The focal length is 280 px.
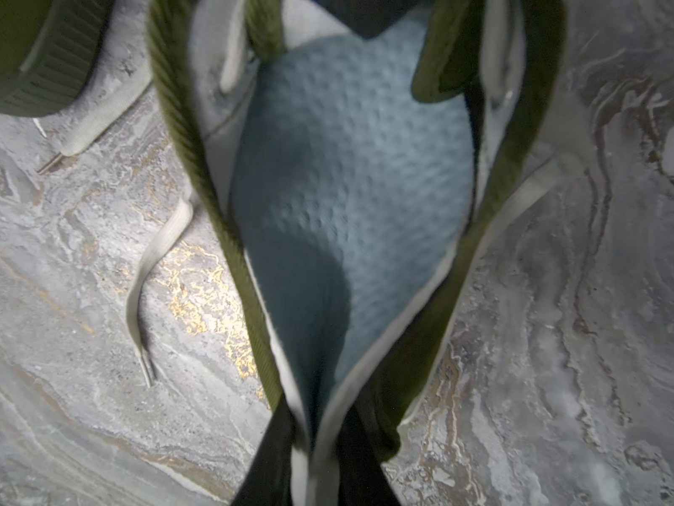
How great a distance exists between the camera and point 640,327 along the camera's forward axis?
6.63 inches

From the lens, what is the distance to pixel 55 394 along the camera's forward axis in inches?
6.69

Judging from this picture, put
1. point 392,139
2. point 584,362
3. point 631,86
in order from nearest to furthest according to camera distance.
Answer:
point 392,139 < point 631,86 < point 584,362

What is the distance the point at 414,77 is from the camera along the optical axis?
0.258 feet

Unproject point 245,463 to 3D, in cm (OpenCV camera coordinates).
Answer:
(-5.9, 12.6, 18.1)

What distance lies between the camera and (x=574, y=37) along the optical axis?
0.459ft

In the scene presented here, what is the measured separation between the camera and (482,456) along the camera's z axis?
0.18 m

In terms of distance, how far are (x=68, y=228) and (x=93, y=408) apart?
0.11m

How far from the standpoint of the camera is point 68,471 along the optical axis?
7.10 inches

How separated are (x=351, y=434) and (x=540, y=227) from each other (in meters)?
0.14

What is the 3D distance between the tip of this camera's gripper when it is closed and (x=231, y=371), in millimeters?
95

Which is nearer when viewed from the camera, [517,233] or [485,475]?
[517,233]

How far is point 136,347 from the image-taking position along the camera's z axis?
16.5 centimetres

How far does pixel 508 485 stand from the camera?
186 mm

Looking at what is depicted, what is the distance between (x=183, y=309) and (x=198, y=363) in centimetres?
3.3

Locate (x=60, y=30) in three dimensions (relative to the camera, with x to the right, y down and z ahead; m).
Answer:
(-0.117, -0.087, 0.109)

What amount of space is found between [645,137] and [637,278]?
67 millimetres

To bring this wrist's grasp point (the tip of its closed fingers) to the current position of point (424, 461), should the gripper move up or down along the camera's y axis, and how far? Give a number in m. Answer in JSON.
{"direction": "down", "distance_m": 0.071}

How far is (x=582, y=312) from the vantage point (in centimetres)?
16.6

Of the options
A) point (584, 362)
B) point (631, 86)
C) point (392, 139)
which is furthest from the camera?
point (584, 362)

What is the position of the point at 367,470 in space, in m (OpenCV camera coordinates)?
(0.006, 0.045, 0.064)

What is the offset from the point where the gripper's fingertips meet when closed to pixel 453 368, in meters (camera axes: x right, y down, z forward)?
(0.073, 0.013, 0.074)

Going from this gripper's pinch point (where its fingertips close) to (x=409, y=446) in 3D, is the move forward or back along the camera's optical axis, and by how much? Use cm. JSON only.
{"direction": "forward", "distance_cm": 8.4}

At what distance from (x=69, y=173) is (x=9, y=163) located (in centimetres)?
3.5

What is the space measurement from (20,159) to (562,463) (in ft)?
1.17

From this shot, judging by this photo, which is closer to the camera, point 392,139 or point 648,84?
point 392,139

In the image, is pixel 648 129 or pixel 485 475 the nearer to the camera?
pixel 648 129
